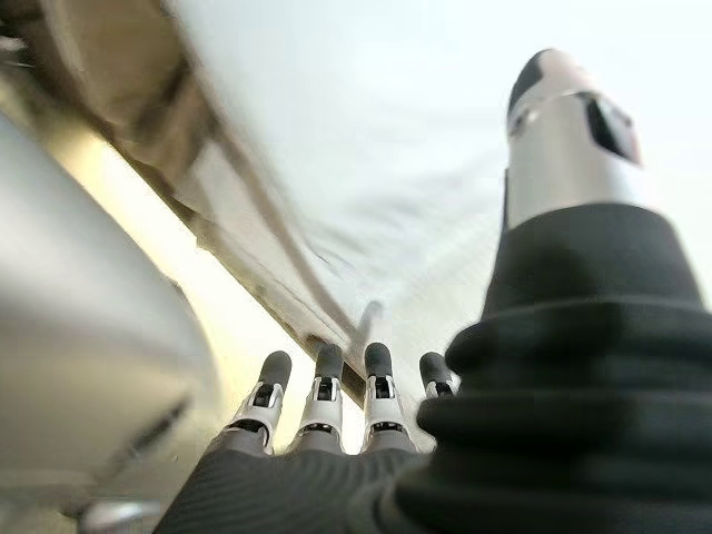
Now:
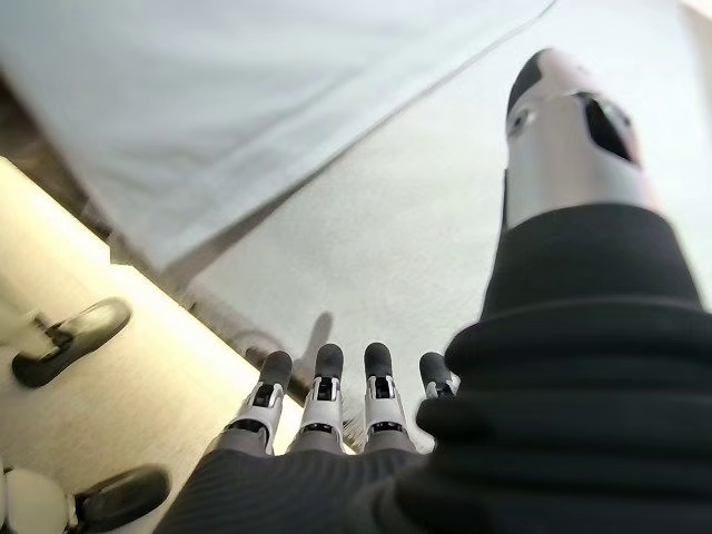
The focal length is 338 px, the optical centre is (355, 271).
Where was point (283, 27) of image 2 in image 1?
[362, 20]
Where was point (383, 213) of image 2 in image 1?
[449, 207]
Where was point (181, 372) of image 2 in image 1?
[240, 352]
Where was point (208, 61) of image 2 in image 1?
[290, 54]
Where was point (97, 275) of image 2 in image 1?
[175, 256]
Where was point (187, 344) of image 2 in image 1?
[247, 327]
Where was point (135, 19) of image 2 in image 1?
[228, 16]
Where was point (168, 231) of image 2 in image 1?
[240, 216]
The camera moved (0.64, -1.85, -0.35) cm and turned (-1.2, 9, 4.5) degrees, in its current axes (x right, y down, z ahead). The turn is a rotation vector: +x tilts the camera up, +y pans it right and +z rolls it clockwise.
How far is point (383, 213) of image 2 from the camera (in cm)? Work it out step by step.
Same point in image 1: (449, 207)
Lens distortion: small
Corrected for the turn = (449, 207) rotated by (1.2, -9, -4.5) degrees = (389, 197)
Parallax in y = 197 - 213 = -16 px
Pixels from centre = 197 - 271 = -74 px
Depth = (focal length * move down - pixels from centre * move ahead) / parallax = (338 * (-1.85) - (-74) * (-0.35)) / (-16) = (-625.3 - 25.9) / (-16) = -651.2 / (-16) = 40.7 cm
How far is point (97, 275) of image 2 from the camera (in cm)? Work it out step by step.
Same point in image 1: (175, 256)
Lens distortion: small
Corrected for the turn = (175, 256) rotated by (1.2, -9, -4.5) degrees = (99, 265)
Parallax in y = 265 - 275 = -10 px
Pixels from centre = 265 - 271 = -6 px
Depth = (focal length * move down - pixels from centre * move ahead) / parallax = (338 * (-1.85) - (-6) * (-0.35)) / (-10) = (-625.3 - 2.1) / (-10) = -627.4 / (-10) = 62.7 cm
